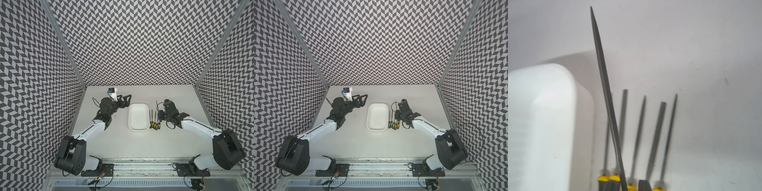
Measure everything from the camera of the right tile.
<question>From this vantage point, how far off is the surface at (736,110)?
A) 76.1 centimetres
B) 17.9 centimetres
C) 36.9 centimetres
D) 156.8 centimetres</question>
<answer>B</answer>
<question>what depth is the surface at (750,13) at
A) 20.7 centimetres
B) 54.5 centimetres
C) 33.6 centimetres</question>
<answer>A</answer>
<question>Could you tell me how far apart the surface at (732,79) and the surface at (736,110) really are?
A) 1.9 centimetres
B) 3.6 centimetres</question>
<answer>B</answer>
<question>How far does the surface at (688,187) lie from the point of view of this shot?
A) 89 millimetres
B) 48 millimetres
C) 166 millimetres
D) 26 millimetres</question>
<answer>C</answer>
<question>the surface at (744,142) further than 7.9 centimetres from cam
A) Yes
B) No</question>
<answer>A</answer>
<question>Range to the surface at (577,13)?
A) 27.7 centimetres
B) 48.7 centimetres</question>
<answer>A</answer>
